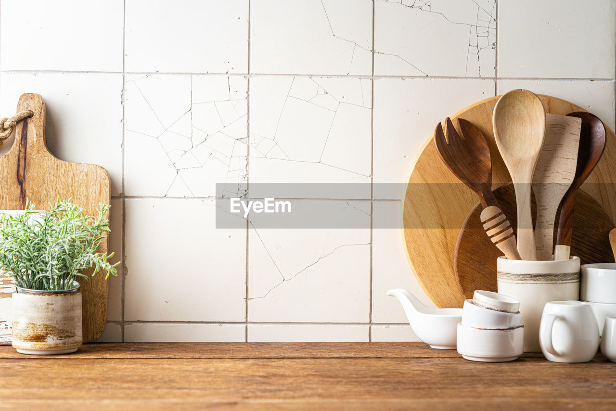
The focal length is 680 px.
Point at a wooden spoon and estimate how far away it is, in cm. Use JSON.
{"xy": [520, 153], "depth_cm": 80.1}
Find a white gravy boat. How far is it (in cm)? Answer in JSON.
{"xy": [430, 320], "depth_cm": 78.9}
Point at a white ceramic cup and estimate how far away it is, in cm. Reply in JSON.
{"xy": [537, 289], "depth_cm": 76.7}
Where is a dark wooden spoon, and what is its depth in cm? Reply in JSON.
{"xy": [582, 173], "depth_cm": 80.9}
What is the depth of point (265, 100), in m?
0.854
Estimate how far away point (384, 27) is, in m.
0.853
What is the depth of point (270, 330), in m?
0.853
